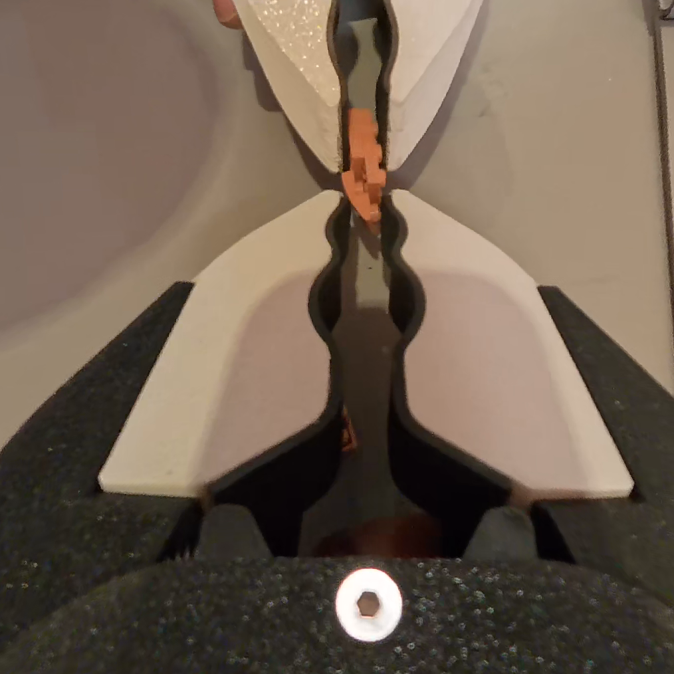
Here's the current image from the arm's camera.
Prompt: which is deeper the spot at pixel [234, 90] or the spot at pixel [236, 353]
Answer in a sentence.
Response: I think the spot at pixel [234, 90].

Prompt: For this image, determine the depth of the spot at pixel [611, 405]. (Unit: inches) Tell me briefly.
Response: Maybe 3.0 inches.

Prompt: Give an estimate of the distance between the spot at pixel [326, 320] and the spot at pixel [412, 95]. (Unit: inches) Answer in a sentence.
Response: That's roughly 2.5 inches.

Prompt: Which of these two is further from the camera: the spot at pixel [134, 177], the spot at pixel [326, 320]? Tell me briefly.
Response: The spot at pixel [134, 177], I'd say.

Prompt: Measure how far the spot at pixel [234, 90] and the spot at pixel [236, 353] are from each other. (Unit: inches) Answer in a sentence.
Response: I'd say 6.0 inches.

Prompt: Compute the depth of the spot at pixel [412, 95] in camera coordinates. (Unit: inches) Tell me briefly.
Response: Approximately 4.8 inches.

Prompt: How far is the spot at pixel [394, 128] from where the picture was taken in inches? Tell me briefly.
Response: Somewhere near 5.0 inches.

